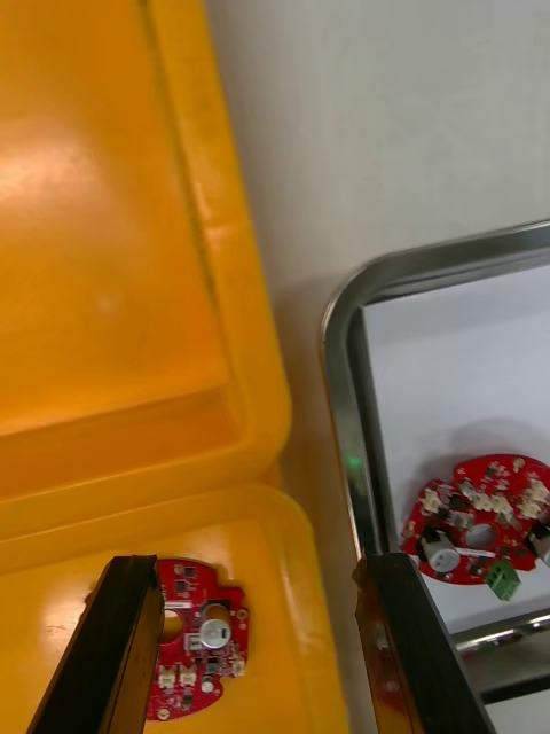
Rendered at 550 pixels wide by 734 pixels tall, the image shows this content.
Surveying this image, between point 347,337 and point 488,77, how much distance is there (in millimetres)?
139

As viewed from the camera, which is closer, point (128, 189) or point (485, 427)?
point (128, 189)

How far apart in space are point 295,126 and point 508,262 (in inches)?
4.57

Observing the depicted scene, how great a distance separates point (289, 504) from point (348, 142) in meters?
0.164

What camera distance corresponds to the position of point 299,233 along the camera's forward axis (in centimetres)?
21.7

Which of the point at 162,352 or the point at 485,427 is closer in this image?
the point at 162,352

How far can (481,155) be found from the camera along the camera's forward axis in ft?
0.712

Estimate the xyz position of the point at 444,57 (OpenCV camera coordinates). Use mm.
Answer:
(83, -138, 206)

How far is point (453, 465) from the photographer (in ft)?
0.813

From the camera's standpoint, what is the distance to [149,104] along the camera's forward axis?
0.198 meters

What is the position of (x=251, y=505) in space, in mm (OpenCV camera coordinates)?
(-5, 57, 171)

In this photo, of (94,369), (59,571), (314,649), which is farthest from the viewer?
(59,571)

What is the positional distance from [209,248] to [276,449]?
7.6cm

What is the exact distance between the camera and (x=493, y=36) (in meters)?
0.206

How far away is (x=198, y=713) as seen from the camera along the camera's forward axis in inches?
10.51

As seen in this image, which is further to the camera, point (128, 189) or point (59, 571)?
point (59, 571)

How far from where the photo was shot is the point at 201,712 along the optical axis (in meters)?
0.267

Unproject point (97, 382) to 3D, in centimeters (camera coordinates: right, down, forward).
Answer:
(-8.2, 1.3, 22.1)

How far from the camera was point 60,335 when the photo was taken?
0.705 ft

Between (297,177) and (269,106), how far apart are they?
1.31 inches

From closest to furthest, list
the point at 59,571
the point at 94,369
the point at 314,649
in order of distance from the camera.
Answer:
the point at 314,649 < the point at 94,369 < the point at 59,571

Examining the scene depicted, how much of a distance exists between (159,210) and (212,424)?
0.102 meters

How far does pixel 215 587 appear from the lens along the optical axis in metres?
0.248
